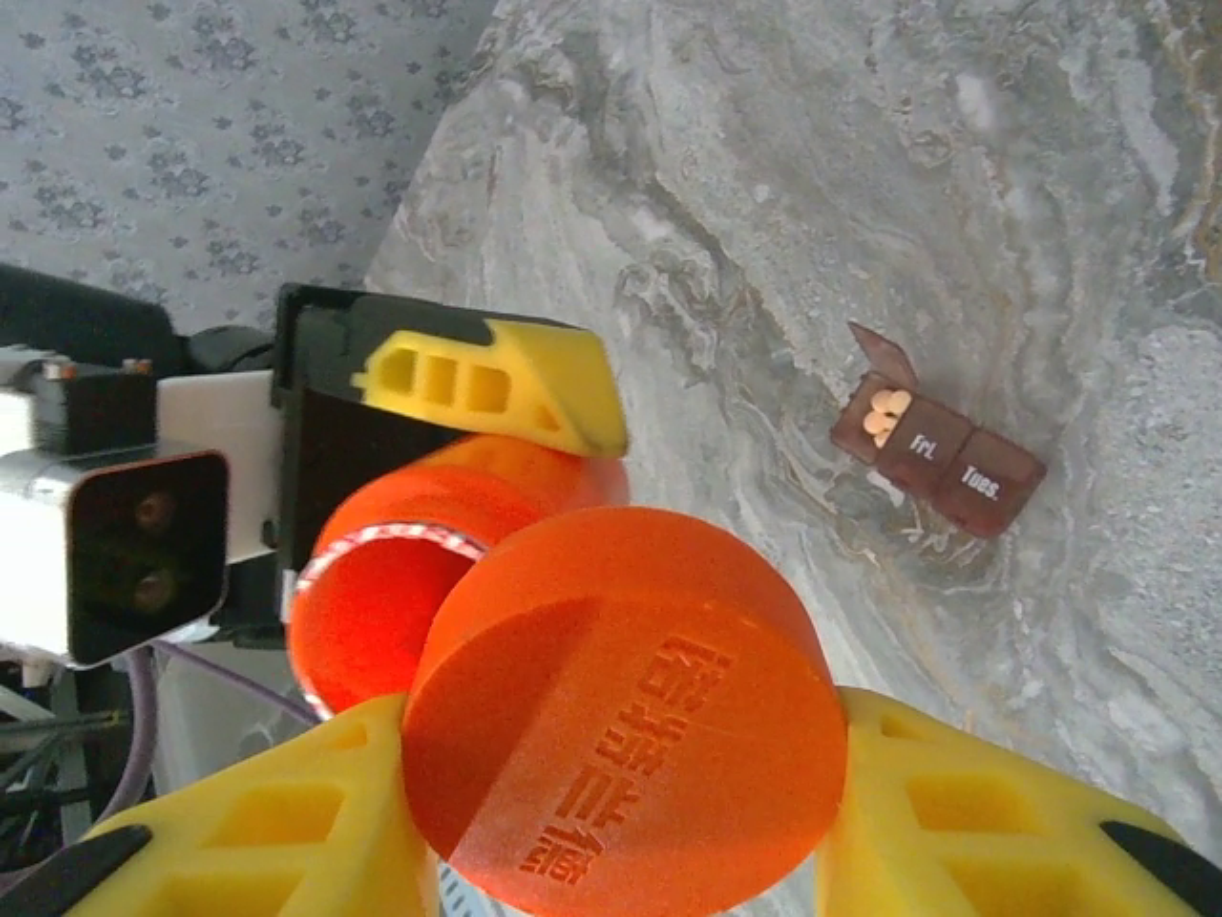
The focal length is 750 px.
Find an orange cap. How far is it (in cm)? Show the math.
Location: (625, 734)
Edge pixels: (407, 712), (841, 712)
Apparent size = 841 - 407 = 434 px
True size ≈ 4.5 cm
Distance = focal length · true size / apparent size = 750 · 4.5 / 434 = 7.8 cm
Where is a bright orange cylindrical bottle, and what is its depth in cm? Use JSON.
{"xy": [392, 553], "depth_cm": 12.7}
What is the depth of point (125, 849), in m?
0.06
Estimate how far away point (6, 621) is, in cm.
14.8
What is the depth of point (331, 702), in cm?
12.3
